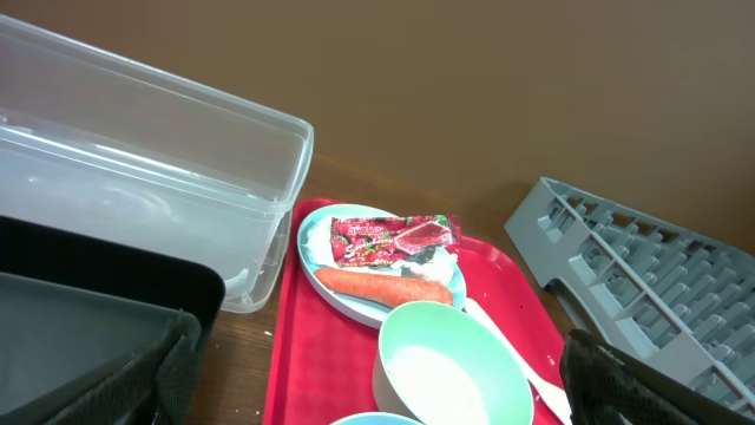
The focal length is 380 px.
Looking at the pale green bowl seen at column 426, row 326, you'd find the gripper off to the left in this shot.
The position of the pale green bowl seen at column 426, row 326, relative to the blue plate seen at column 368, row 312 in the camera's left/right, up/down and forward/back directions, is 4.9 centimeters right, 0.6 centimeters down and 2.4 centimeters back.
